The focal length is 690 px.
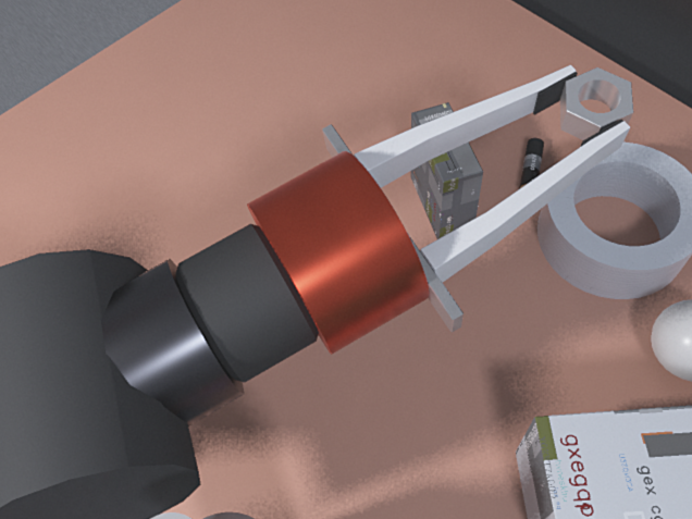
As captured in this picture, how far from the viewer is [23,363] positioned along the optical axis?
285mm

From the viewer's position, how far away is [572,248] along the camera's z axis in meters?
0.514

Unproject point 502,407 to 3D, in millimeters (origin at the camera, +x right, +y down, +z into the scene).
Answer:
(112, 106, 507)

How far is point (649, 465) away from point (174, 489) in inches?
10.25

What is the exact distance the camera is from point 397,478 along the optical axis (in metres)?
0.489

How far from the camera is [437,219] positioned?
1.809ft

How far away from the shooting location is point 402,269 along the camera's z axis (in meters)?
0.309

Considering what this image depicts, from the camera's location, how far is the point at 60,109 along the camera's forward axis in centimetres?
68.2

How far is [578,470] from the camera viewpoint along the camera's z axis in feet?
1.308

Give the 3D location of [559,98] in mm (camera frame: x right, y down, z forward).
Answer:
(114, -86, 372)

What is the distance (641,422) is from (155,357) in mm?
281

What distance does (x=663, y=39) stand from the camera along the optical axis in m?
0.670

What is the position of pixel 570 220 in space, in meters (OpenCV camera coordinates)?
(0.167, -0.029, 0.522)

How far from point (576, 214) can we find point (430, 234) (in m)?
0.117

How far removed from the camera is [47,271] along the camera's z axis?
307mm
